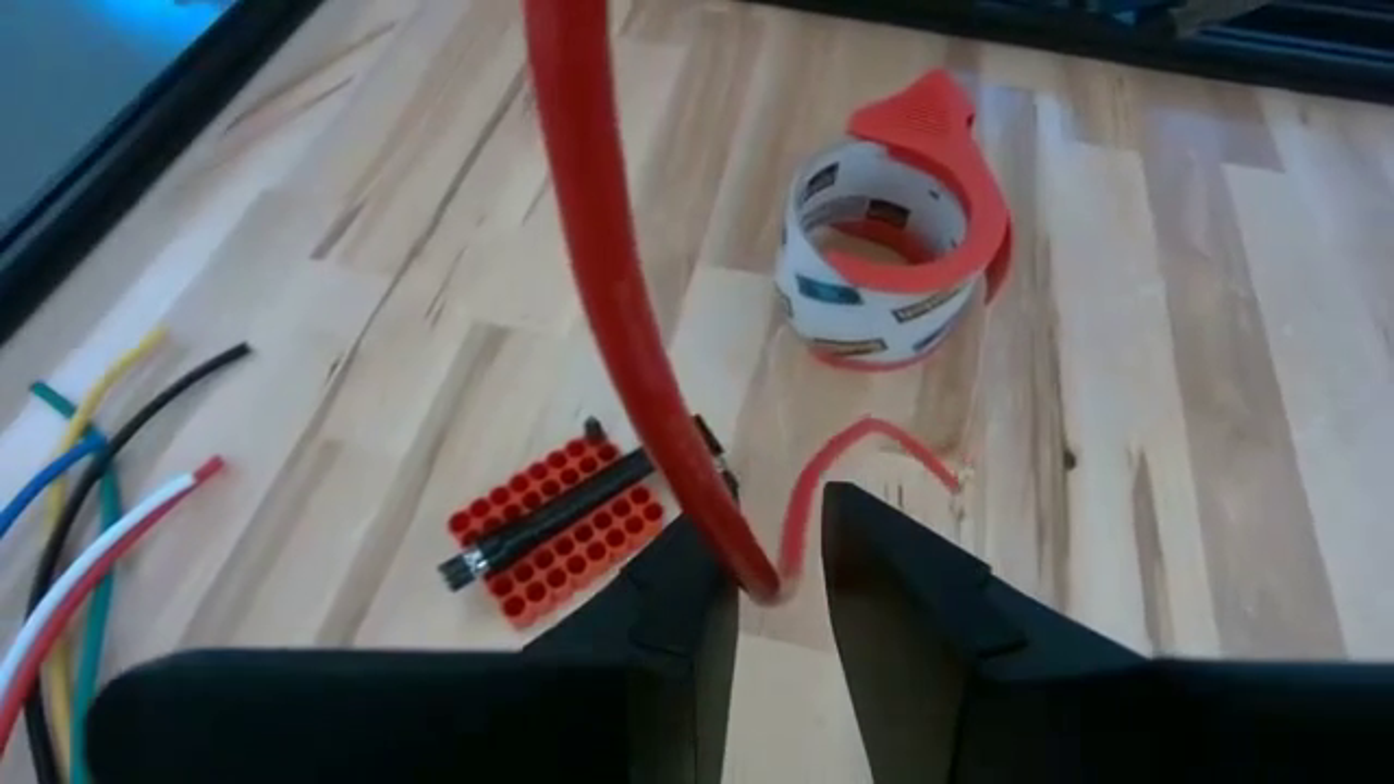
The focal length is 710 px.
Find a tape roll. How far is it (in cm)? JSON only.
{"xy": [898, 188], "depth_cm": 31.4}
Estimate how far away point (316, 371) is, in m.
0.29
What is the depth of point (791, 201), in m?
0.28
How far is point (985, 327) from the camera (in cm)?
31.7
